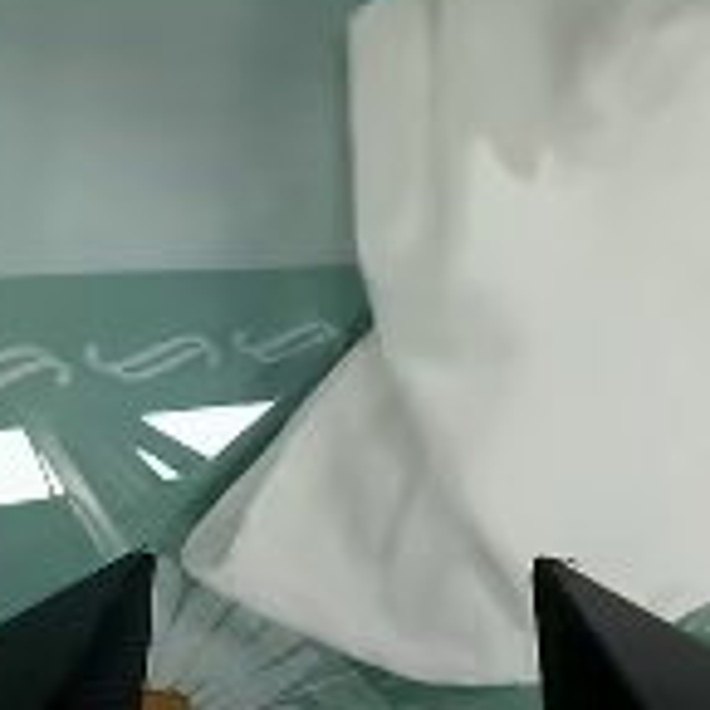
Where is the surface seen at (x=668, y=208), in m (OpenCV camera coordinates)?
(0.086, -0.040, 0.324)

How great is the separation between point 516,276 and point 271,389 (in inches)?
2.94

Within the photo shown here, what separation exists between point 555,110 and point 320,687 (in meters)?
0.170

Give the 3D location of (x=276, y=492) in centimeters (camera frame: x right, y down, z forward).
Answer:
(-1.8, 3.2, 27.1)

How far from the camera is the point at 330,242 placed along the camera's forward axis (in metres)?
0.247

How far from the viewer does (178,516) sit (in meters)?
0.257

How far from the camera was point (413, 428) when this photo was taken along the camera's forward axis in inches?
11.59

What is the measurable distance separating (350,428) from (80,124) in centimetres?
10.7

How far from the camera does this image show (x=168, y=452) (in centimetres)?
24.5

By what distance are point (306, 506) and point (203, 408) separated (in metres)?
0.046

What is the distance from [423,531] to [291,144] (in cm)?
12.4

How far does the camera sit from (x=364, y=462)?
286 millimetres

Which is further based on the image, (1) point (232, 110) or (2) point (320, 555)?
(2) point (320, 555)

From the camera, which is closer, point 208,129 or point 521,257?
point 208,129

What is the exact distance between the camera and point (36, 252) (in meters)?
0.204

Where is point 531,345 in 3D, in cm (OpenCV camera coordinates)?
(4.7, -0.3, 31.3)

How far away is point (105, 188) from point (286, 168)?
39 millimetres

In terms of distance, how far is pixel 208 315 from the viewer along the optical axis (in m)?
0.235

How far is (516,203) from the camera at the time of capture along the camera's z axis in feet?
0.921

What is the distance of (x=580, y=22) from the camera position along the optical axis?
10.43 inches
